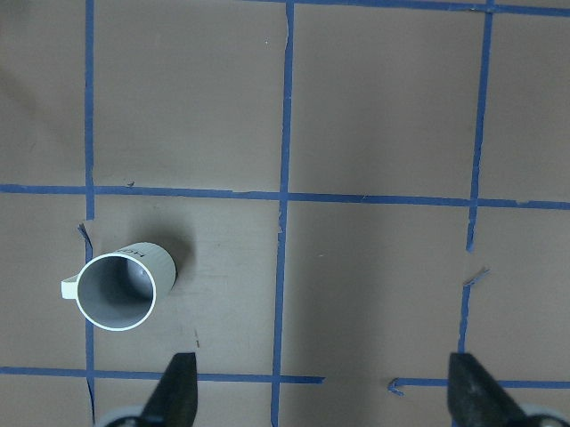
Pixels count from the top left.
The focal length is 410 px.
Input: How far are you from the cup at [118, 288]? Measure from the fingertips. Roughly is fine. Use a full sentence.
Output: The straight-line distance between the gripper tips and the cup at [118, 288] is 0.42 m.
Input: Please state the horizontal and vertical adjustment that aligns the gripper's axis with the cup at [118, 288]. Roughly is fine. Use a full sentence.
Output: To center the cup at [118, 288] on the tool axis, the gripper moves 0.22 m to the left and 0.07 m down.
